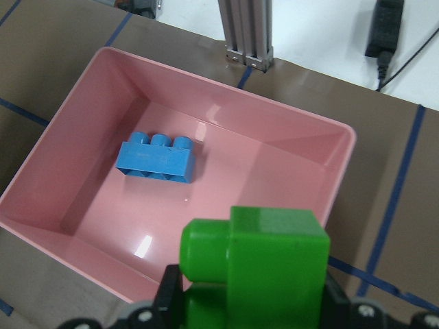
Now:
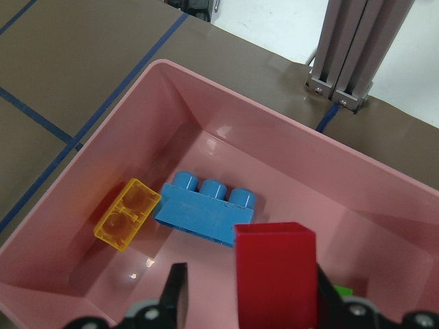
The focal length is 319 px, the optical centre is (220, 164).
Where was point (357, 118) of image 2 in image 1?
[266, 76]
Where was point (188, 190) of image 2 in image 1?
[141, 144]
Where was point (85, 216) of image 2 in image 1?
[66, 172]
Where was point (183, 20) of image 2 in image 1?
[128, 18]
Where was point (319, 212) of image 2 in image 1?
[242, 148]
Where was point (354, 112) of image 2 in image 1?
[264, 72]
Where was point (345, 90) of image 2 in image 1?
[252, 55]
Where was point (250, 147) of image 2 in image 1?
[185, 107]
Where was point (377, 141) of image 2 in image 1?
[282, 91]
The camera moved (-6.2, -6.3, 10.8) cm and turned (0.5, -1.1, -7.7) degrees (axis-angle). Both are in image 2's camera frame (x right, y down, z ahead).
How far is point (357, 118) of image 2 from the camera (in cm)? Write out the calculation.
Match in image 1: (266, 76)
Lens distortion: small
Corrected for the turn = (266, 76) rotated by (-0.5, 1.1, 7.7) degrees = (283, 86)
Parallax in x = 283 - 357 = -74 px
Pixels from centre = 283 - 220 = 63 px
Depth = (focal length * move right - pixels from centre * move ahead) / parallax = (319 * (-6.2) - 63 * 10.8) / (-74) = (-1977.8 - 680.4) / (-74) = -2658.2 / (-74) = 35.9 cm
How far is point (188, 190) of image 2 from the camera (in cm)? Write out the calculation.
Match in image 1: (141, 144)
Lens distortion: small
Corrected for the turn = (141, 144) rotated by (-0.5, 1.1, 7.7) degrees = (151, 137)
Parallax in y = 137 - 190 = -53 px
Pixels from centre = 137 - 164 = -27 px
Depth = (focal length * move down - pixels from centre * move ahead) / parallax = (319 * (-6.3) - (-27) * 10.8) / (-53) = (-2009.7 - (-291.6)) / (-53) = -1718.1 / (-53) = 32.4 cm
